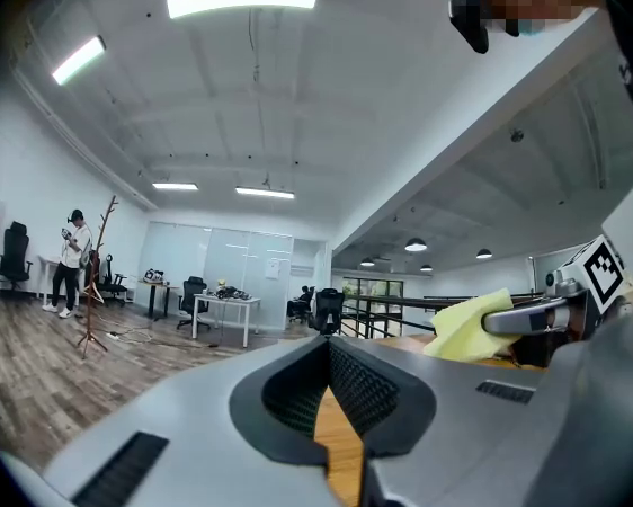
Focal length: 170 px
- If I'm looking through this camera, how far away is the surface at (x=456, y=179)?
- about 305.1cm
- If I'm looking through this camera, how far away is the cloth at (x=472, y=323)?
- about 13.3cm
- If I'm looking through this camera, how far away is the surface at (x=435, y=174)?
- about 130.1cm
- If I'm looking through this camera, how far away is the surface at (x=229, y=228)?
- about 427.4cm
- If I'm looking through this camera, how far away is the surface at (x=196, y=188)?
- about 317.3cm
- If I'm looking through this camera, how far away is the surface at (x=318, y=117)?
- about 239.8cm
